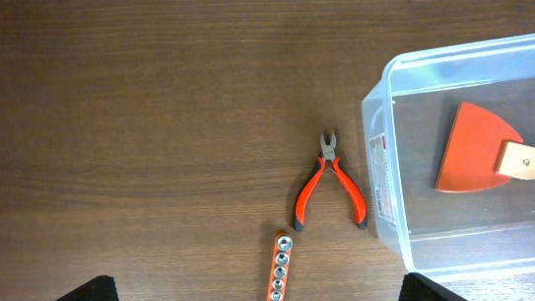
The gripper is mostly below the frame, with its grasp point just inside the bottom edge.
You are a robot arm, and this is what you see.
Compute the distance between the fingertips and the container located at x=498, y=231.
37.0 centimetres.
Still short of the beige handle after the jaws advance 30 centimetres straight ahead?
No.
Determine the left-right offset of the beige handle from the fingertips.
Right 27.8 centimetres.
